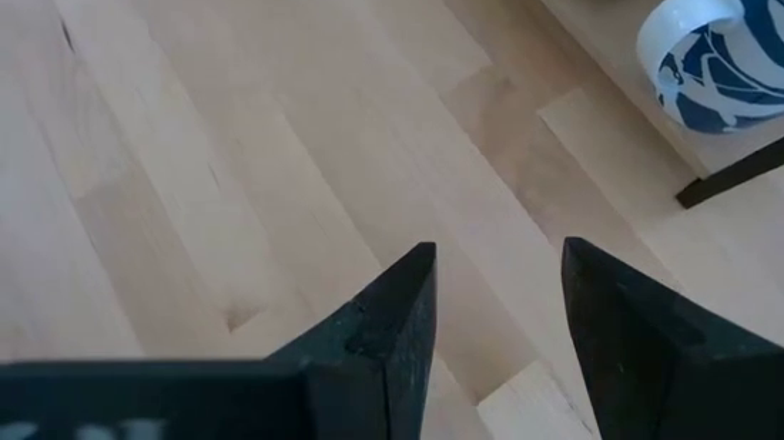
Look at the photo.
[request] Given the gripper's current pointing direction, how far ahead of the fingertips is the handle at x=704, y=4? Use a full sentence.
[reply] To be level with the handle at x=704, y=4, the gripper must still advance 0.090 meters.
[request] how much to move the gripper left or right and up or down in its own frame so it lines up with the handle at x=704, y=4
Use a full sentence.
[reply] Move the gripper 0.083 meters to the right and 0.059 meters up.
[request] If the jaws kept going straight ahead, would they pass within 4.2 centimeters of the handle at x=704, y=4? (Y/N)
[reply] N
